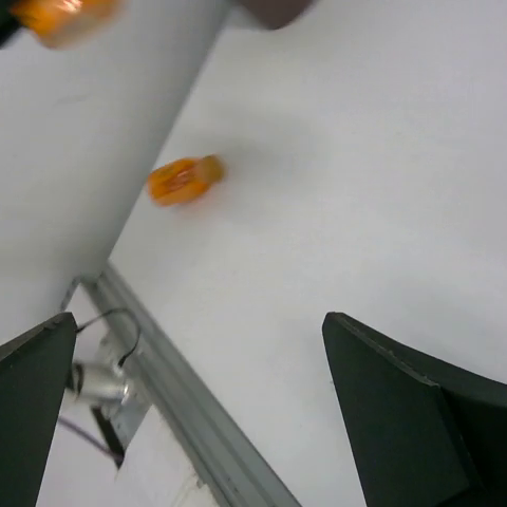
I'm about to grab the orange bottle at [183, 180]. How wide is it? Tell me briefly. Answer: 0.064 metres
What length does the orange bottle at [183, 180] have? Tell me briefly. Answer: Roughly 0.128 metres.
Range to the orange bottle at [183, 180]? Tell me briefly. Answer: About 0.652 metres.
